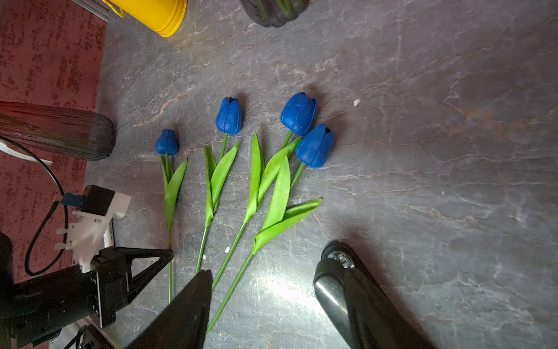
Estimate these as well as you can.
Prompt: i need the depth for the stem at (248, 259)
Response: About 25.0 centimetres

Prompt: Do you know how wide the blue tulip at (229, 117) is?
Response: About 3.1 centimetres

